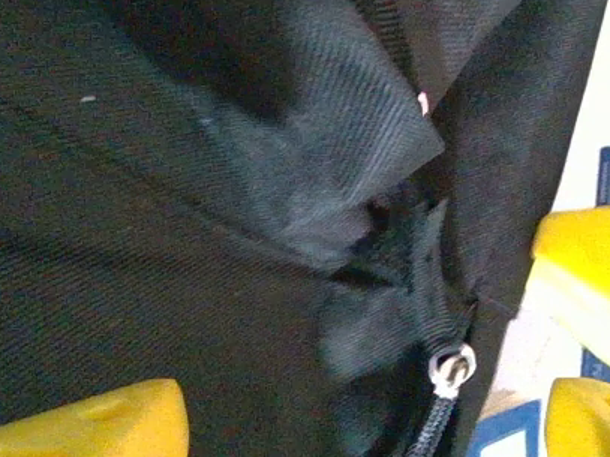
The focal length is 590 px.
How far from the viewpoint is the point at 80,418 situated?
82 mm

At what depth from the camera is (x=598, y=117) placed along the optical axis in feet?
1.426

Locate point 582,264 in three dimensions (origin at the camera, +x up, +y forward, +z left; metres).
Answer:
(-0.010, 0.164, -0.080)

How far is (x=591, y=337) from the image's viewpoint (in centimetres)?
19.9

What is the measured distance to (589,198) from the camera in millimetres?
417

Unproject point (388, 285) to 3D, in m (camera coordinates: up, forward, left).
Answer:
(-0.016, 0.165, -0.024)

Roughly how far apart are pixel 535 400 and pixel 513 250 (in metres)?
0.171

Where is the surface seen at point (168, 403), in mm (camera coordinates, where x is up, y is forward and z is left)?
(-26, 91, 20)

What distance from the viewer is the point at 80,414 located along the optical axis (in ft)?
0.273

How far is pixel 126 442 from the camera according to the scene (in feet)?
0.256

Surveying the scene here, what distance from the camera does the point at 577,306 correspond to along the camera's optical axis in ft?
0.607

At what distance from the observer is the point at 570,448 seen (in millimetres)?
84

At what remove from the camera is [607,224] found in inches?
6.38
